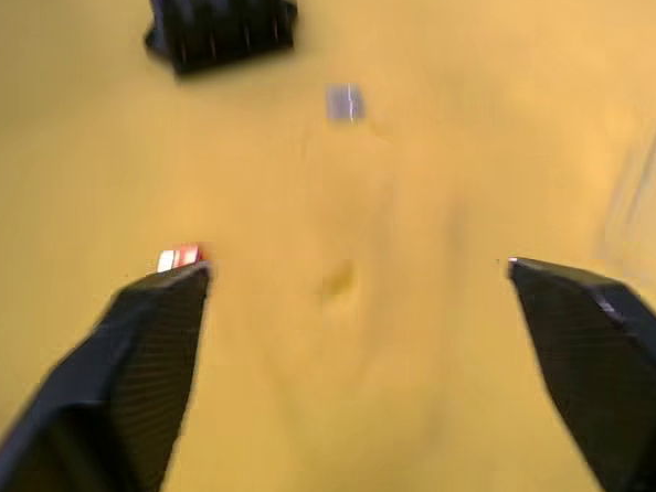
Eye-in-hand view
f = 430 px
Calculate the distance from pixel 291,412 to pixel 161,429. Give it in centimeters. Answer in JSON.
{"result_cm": 7.5}
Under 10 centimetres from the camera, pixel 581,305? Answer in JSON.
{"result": true}
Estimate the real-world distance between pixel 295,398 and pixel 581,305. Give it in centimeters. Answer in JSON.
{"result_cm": 9.8}
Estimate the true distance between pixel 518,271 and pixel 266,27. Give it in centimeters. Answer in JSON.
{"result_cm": 18.1}
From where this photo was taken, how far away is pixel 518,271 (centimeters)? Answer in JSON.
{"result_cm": 10.0}
